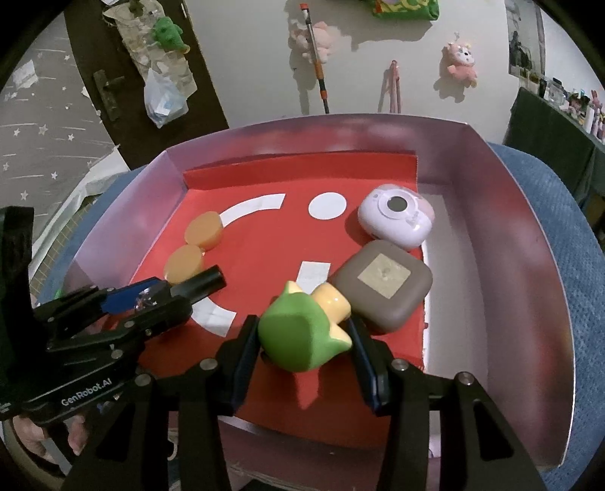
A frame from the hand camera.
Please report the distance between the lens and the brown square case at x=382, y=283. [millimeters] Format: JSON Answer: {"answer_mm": 122}
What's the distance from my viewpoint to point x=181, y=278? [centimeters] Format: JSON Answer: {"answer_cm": 16.2}
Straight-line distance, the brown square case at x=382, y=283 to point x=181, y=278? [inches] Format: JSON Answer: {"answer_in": 5.6}
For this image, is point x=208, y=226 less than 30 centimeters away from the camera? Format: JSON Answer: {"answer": true}
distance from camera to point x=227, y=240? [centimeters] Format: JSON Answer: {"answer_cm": 19.8}
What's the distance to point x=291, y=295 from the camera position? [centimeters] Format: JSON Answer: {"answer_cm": 11.0}
